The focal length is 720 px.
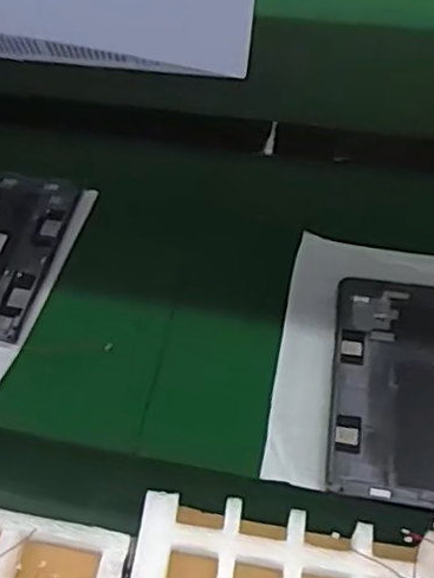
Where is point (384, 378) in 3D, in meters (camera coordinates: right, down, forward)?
(0.109, 0.060, 0.484)

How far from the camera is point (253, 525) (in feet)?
1.278

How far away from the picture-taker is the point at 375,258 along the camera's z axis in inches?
21.24

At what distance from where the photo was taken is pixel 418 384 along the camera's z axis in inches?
19.01

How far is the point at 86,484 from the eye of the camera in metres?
0.419

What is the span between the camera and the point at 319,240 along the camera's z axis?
0.545m

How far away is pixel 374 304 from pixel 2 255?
0.277m

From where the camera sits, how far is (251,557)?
376mm

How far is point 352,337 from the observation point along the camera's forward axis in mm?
502

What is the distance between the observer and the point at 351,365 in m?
0.489

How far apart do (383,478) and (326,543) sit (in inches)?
2.88

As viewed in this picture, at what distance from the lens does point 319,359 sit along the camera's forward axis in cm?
48.9

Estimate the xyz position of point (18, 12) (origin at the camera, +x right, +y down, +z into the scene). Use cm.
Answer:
(-18.1, -24.8, 66.3)

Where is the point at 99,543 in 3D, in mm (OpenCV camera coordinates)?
(-62, 136, 370)

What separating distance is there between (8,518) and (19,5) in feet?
1.570
